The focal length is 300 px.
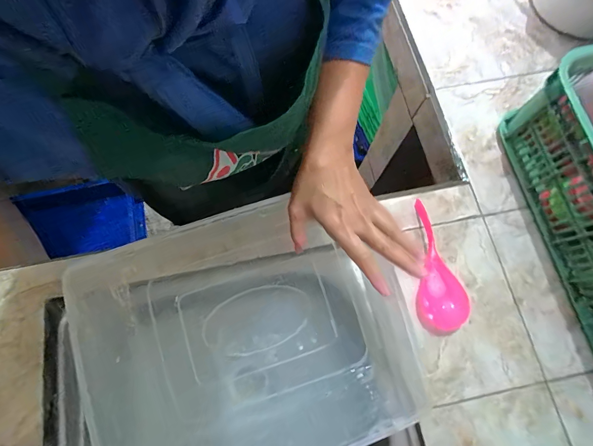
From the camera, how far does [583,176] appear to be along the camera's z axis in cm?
40.2

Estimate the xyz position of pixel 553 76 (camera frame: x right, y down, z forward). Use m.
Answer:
(0.355, -0.201, 0.413)

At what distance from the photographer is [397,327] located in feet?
1.472

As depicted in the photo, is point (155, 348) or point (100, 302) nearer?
point (100, 302)

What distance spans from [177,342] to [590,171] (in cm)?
60.9

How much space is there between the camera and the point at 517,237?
18.77 inches

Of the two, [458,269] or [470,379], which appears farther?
[458,269]

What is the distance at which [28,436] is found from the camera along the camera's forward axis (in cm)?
38.8

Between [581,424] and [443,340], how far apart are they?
212mm

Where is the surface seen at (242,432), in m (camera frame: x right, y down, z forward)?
(-0.072, 0.275, 0.393)

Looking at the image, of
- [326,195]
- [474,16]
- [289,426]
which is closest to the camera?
[326,195]

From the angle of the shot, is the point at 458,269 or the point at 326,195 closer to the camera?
the point at 326,195

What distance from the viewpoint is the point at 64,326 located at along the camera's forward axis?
0.439 meters

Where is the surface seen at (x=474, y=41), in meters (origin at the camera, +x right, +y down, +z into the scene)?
(0.345, -0.351, 0.580)

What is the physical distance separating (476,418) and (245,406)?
320mm

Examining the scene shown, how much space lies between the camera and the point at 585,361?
42.7 centimetres

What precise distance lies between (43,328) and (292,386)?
36.8 cm

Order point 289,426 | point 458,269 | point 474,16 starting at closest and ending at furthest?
point 289,426 → point 458,269 → point 474,16

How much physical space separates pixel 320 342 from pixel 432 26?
638 mm

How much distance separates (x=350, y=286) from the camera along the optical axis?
1.531ft

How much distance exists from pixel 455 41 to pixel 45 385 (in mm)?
890

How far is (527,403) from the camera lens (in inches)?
16.44

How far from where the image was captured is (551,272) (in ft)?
1.510
